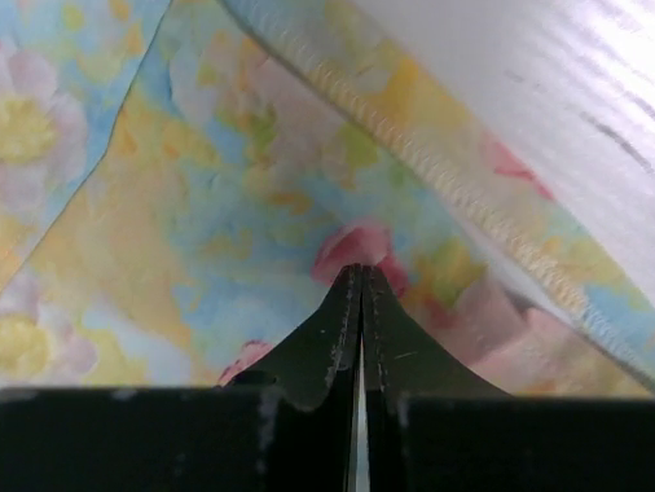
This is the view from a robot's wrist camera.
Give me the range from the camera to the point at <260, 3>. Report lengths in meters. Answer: 0.135m
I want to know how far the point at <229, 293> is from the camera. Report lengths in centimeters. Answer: 16.3cm
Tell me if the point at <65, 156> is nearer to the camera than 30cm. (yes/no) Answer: Yes
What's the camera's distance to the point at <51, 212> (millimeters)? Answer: 167mm
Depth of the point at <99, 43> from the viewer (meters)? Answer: 0.146m
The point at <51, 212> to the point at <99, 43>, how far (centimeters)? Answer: 5.5cm
